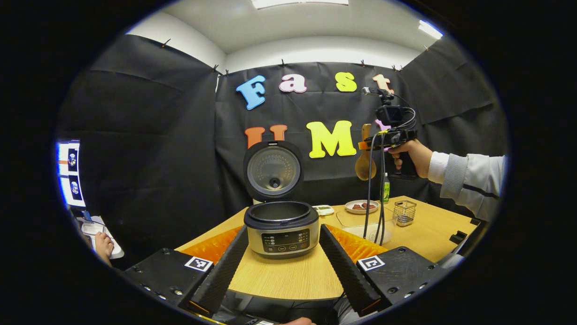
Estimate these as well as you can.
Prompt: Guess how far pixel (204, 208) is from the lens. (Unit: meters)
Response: Roughly 0.871 meters

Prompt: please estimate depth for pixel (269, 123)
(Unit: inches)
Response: Roughly 41.2 inches

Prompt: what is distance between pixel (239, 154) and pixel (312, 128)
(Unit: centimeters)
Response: Roughly 55.7 centimeters

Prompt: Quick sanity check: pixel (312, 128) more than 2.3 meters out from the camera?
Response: No

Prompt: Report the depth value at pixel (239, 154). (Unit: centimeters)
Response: Roughly 104.5 centimeters

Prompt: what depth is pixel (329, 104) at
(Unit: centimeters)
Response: Roughly 99.8 centimeters

